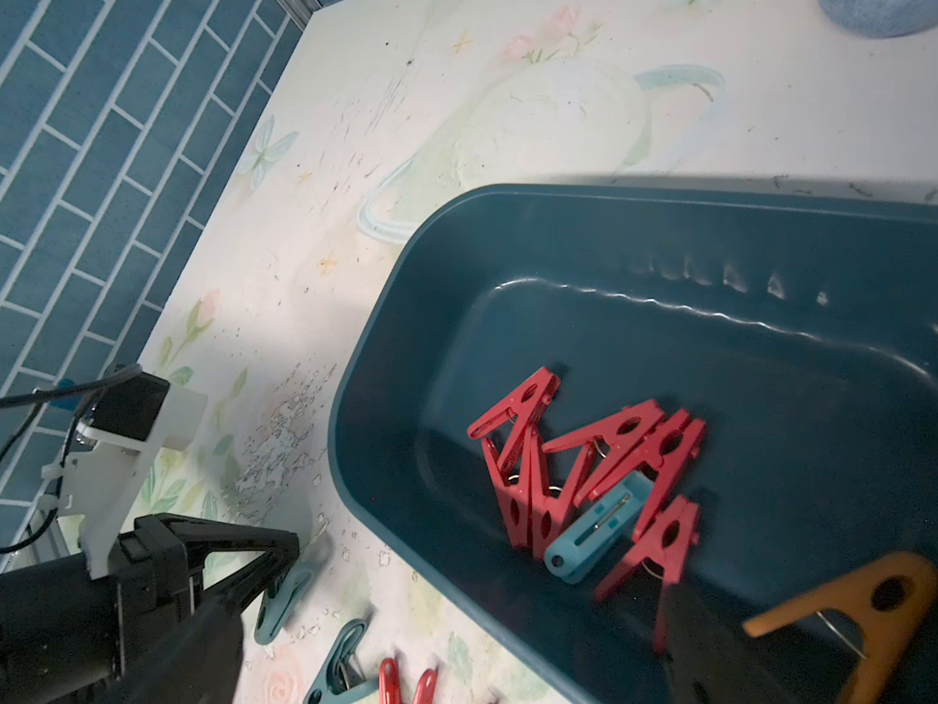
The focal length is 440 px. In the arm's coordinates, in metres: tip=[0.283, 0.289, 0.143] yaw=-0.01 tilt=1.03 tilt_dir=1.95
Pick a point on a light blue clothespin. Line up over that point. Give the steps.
Light blue clothespin: at (608, 518)
Where the gripper would land: (596, 602)
Error right in the picture ~ 0.013 m
Error up in the picture ~ 0.030 m
Picture right, in the arm's axes = (cos(yaw), sin(yaw)) = (cos(-0.01), sin(-0.01)) = (1.000, -0.010)
Picture up, in the arm's axes = (-sin(yaw), cos(yaw)) = (0.010, 1.000)
Move = error right * picture right + error up * picture up = 0.013 * (1.000, -0.010) + 0.030 * (0.010, 1.000) = (0.013, 0.030) m
Goal = tip + move = (0.283, 0.289) + (0.013, 0.030) = (0.296, 0.319) m
Length of the move = sqrt(0.013**2 + 0.030**2) = 0.033 m
Lined up before moving (within 0.02 m)? 0.033 >= 0.02, so no
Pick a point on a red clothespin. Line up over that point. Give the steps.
Red clothespin: at (521, 407)
Where the gripper would land: (596, 602)
Error right in the picture ~ -0.024 m
Error up in the picture ~ 0.085 m
Picture right, in the arm's axes = (cos(yaw), sin(yaw)) = (cos(-0.01), sin(-0.01)) = (1.000, -0.010)
Picture up, in the arm's axes = (-sin(yaw), cos(yaw)) = (0.010, 1.000)
Move = error right * picture right + error up * picture up = -0.024 * (1.000, -0.010) + 0.085 * (0.010, 1.000) = (-0.023, 0.085) m
Goal = tip + move = (0.283, 0.289) + (-0.023, 0.085) = (0.260, 0.374) m
Length of the move = sqrt((-0.023)**2 + 0.085**2) = 0.088 m
Lined up before moving (within 0.02 m)? 0.088 >= 0.02, so no
